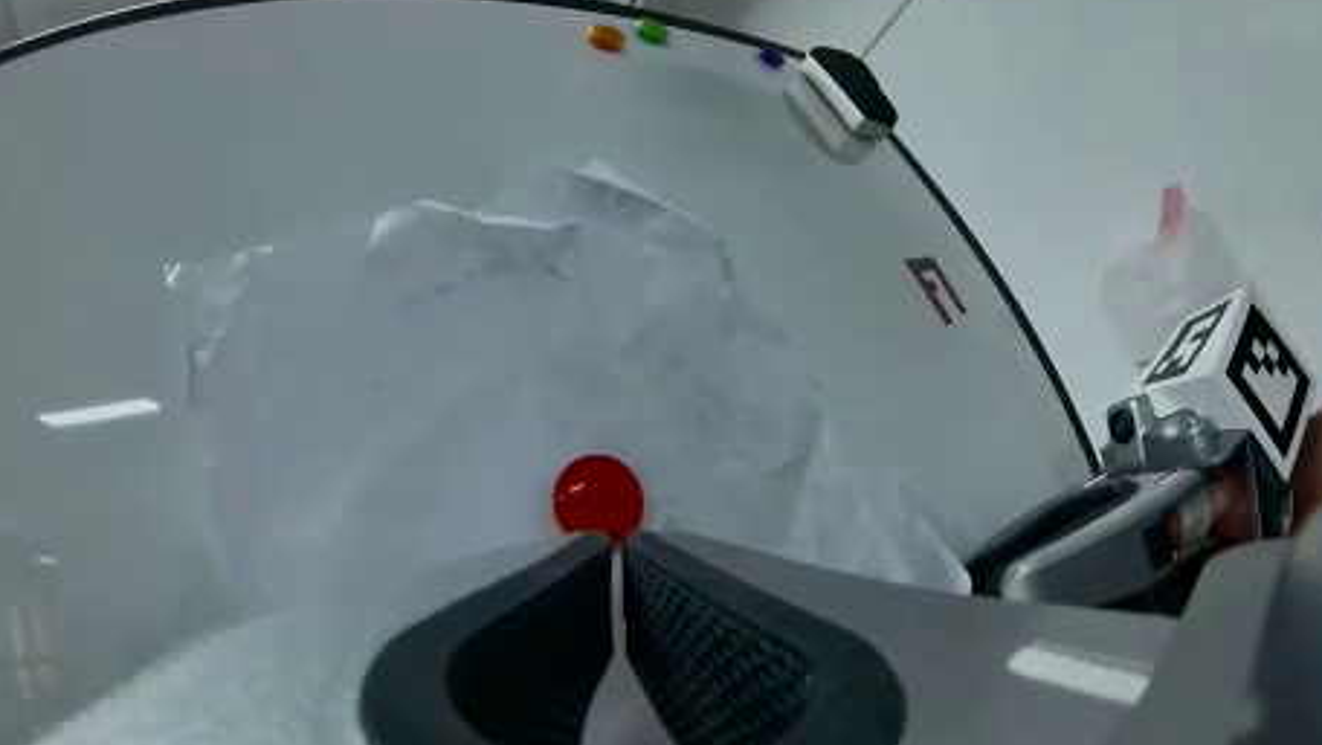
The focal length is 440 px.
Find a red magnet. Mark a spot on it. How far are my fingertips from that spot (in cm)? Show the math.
Where the fingertips would meet: pixel (650, 521), depth ≈ 11.0 cm
Red magnet: pixel (601, 500), depth ≈ 13.7 cm
Forward = object depth - fingertip depth = 13.7 - 11.0 = 2.7 cm
Right of the fingertips ≈ -1.4 cm
Down from the fingertips ≈ 0.5 cm
Straight-line distance = √(forward² + right² + down²) = √(2.7² + (-1.4)² + 0.5²) = 3.1 cm
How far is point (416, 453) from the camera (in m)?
0.13
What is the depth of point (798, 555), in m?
0.15
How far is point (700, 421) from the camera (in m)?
0.17
